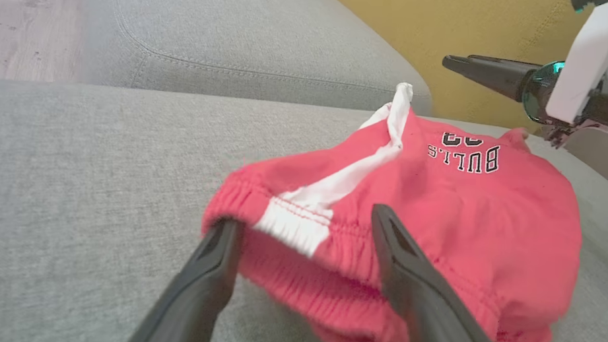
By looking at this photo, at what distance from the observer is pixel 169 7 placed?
0.413m

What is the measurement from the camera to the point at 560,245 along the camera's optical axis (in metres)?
0.184

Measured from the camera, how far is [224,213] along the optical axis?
0.095 meters

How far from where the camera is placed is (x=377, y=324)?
0.316 feet

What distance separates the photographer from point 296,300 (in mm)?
100

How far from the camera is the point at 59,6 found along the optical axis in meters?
1.027

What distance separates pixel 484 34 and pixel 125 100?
24.57 inches

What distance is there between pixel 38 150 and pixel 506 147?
31.5 centimetres

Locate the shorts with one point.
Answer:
[446,204]

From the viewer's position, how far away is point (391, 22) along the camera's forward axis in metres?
0.770

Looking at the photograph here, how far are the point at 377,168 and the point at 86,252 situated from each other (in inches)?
4.81

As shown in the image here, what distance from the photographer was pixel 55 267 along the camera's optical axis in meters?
0.110

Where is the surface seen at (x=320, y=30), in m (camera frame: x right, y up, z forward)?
(0.027, 0.225, 0.531)

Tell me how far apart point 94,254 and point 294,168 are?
8.2 centimetres

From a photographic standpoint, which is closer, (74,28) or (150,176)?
(150,176)

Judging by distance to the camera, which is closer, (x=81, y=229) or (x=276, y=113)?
(x=81, y=229)

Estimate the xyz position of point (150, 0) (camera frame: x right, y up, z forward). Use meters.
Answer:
(-0.195, 0.216, 0.419)

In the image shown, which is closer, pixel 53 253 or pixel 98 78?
pixel 53 253
